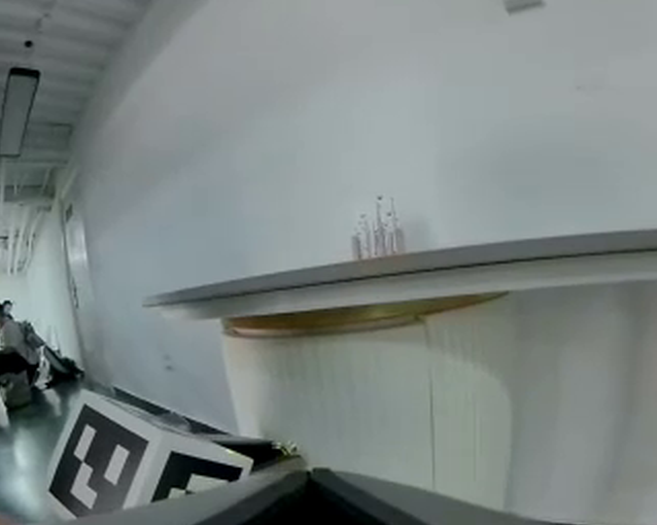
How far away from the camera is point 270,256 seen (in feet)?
3.355

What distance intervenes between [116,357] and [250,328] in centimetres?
250.8

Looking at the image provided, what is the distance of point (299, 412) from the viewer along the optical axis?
0.851 feet

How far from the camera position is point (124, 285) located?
1812 mm

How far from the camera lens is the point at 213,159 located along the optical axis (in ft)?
3.869

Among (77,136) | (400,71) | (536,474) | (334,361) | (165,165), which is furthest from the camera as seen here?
(77,136)

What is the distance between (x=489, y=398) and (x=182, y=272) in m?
1.380

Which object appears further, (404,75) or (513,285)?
(404,75)

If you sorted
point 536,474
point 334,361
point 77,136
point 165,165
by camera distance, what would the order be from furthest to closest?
point 77,136
point 165,165
point 536,474
point 334,361

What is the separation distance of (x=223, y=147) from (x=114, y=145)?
1287mm

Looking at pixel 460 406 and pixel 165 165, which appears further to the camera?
pixel 165 165

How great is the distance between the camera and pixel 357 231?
25.46 inches

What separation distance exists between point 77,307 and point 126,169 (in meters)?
2.082

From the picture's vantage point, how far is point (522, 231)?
60.9 cm

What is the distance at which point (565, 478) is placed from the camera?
0.525 meters

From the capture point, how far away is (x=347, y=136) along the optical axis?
84.2cm

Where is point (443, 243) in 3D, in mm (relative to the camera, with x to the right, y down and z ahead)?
(267, -47, 707)

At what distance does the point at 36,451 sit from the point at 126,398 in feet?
2.569

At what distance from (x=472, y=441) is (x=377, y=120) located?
0.756 m

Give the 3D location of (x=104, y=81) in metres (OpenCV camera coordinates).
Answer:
(-1.705, -1.494, 1.982)

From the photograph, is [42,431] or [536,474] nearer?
[536,474]

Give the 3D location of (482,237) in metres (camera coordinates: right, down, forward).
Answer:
(0.339, -0.061, 0.655)

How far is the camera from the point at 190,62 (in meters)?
1.262
